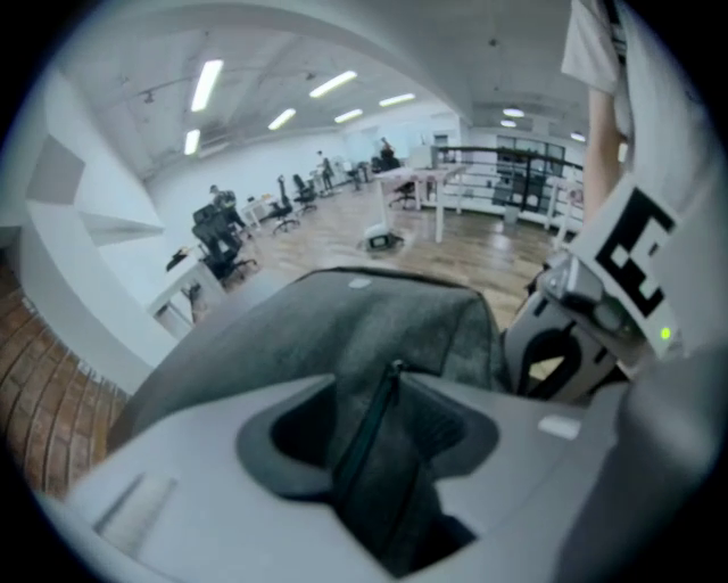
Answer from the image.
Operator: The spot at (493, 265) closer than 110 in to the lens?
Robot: yes
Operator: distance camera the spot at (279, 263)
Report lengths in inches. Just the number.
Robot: 87
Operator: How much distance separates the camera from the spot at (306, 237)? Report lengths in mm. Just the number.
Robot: 2670
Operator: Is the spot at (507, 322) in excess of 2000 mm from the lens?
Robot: no
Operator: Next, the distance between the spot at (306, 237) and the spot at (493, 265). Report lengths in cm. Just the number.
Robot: 259
